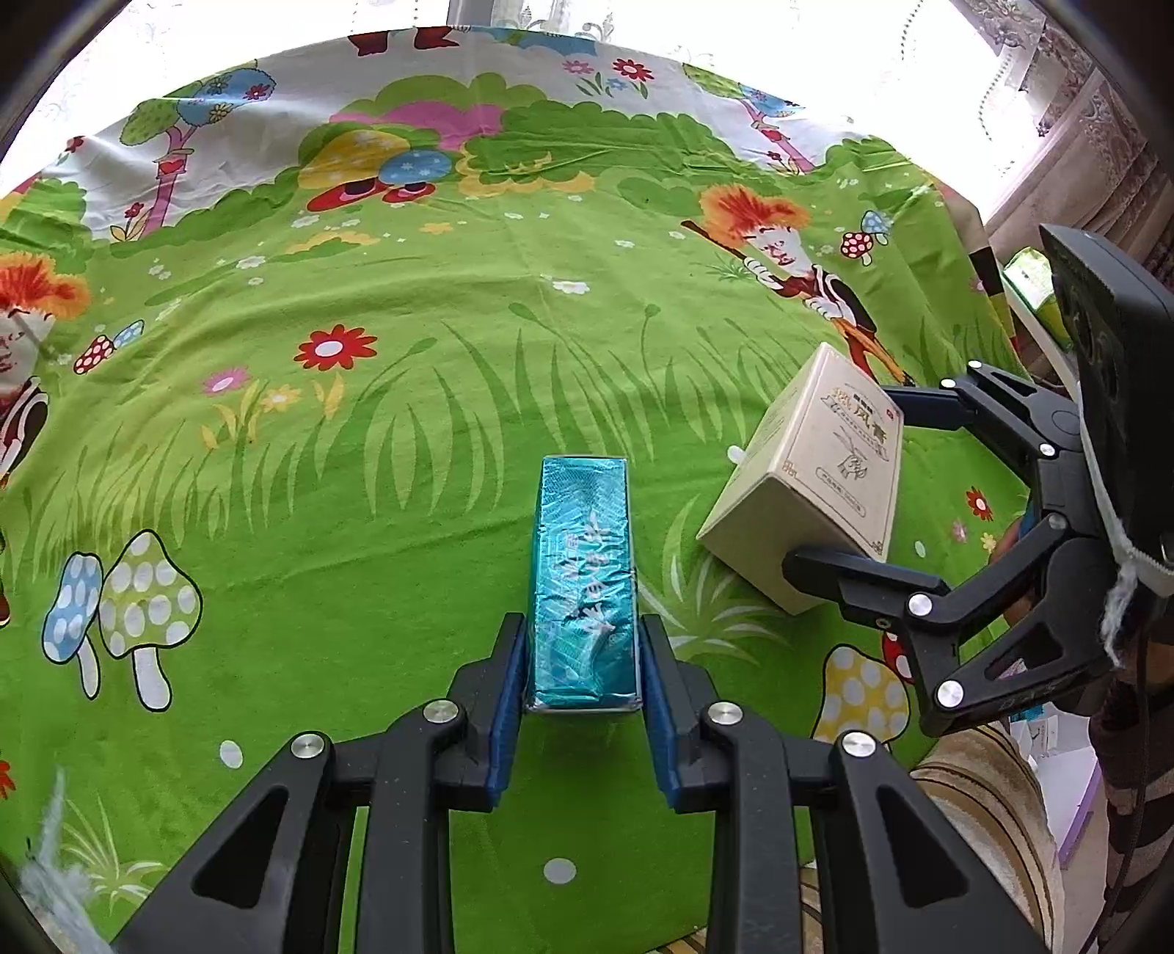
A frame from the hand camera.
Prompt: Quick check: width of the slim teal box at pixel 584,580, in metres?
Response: 0.025 m.

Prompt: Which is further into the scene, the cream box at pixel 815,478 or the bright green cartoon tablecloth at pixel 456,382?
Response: The bright green cartoon tablecloth.

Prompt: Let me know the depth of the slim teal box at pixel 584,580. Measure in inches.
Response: 4.2 in.

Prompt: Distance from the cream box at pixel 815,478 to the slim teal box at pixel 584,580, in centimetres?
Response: 7.8 cm.

